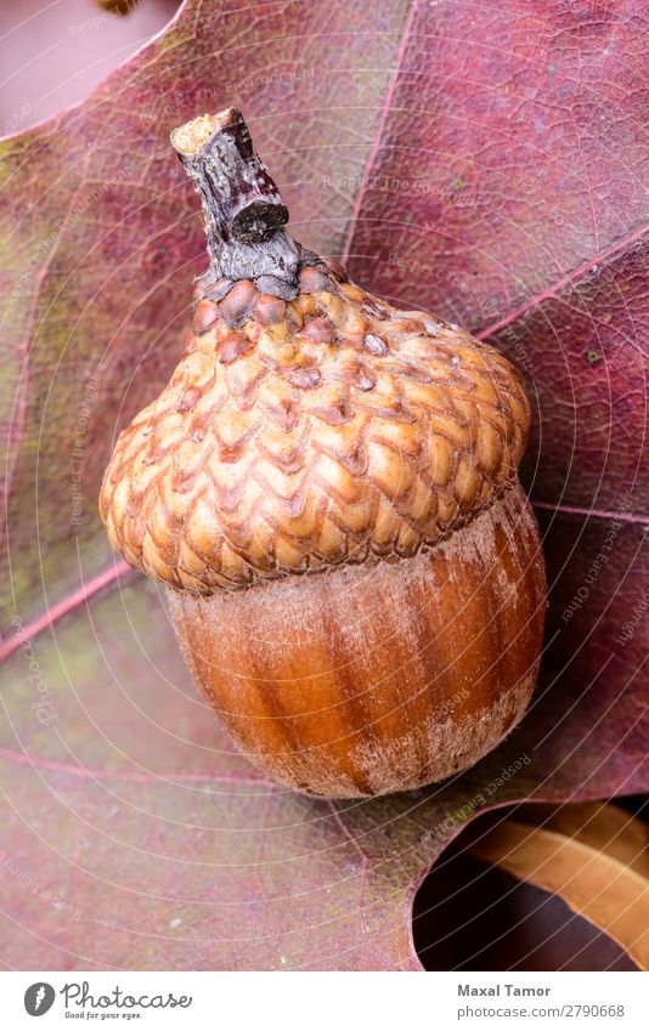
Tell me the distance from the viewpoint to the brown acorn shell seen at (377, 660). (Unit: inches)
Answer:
2.6 inches.
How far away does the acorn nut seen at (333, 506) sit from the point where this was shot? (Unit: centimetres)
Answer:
6.4 centimetres.
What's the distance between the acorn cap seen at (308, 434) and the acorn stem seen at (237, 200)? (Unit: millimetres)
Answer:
10 millimetres.
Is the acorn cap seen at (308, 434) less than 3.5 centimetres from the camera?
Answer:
No.
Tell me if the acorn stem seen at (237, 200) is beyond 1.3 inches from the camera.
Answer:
Yes.
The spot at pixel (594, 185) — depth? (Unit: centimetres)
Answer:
7.1 centimetres.
